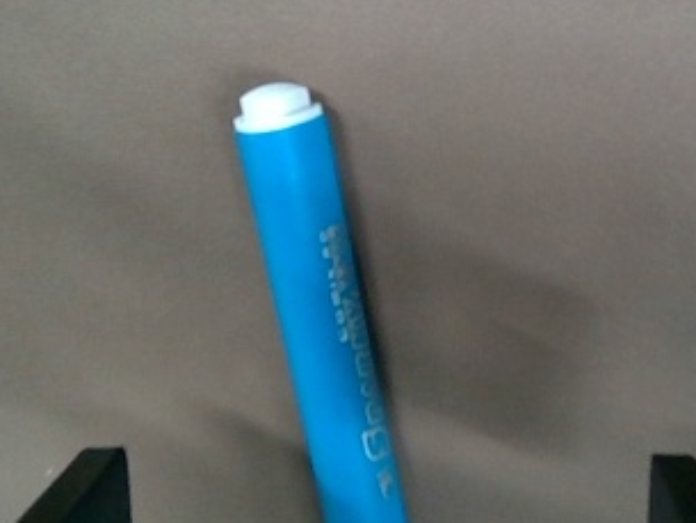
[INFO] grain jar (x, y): not found
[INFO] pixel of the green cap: green cap not found
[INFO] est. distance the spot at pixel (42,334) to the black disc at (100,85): not in the image
